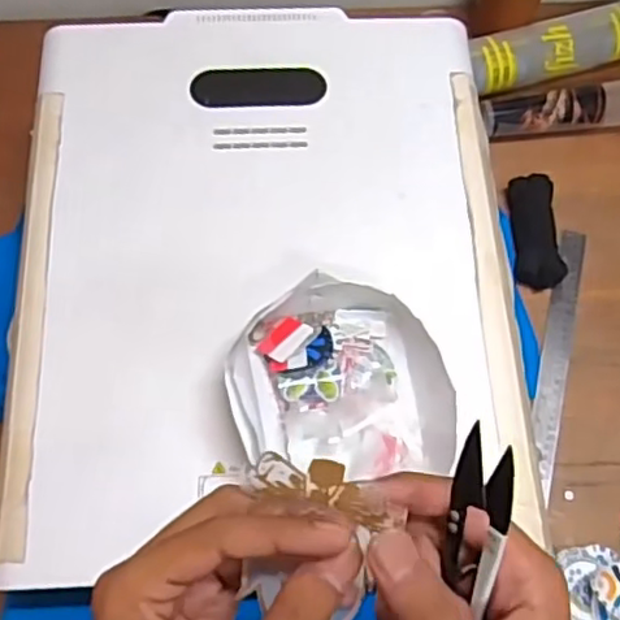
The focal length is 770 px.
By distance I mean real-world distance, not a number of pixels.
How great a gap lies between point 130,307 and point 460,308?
0.266 meters

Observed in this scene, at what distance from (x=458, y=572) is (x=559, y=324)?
0.533 metres

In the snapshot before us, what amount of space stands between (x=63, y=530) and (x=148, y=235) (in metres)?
0.242

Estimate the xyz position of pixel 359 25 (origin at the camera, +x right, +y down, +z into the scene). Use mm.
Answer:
(47, -272, 731)

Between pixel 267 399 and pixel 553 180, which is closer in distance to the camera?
pixel 267 399

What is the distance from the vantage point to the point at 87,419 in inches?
22.92

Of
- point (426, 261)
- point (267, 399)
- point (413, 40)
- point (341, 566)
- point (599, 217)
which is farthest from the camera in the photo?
point (599, 217)

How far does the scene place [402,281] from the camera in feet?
2.078

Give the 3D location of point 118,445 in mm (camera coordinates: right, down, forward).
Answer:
(-145, 102, 577)

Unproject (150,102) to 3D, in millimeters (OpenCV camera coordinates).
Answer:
(-144, -187, 684)

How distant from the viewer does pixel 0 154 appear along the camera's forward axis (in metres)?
0.858

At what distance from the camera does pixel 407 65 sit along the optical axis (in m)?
0.714

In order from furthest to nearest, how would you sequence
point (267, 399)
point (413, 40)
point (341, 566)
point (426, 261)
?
point (413, 40)
point (426, 261)
point (267, 399)
point (341, 566)

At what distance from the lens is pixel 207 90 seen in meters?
0.695

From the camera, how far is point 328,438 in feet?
1.797

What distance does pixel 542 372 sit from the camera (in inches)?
30.59

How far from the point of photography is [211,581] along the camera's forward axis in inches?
12.38

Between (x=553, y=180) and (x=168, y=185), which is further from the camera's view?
(x=553, y=180)

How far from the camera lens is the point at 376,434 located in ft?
1.839

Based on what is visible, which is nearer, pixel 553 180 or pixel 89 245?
pixel 89 245

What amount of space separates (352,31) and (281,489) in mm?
547

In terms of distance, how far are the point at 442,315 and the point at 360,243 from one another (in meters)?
0.091

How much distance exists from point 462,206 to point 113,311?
11.97 inches
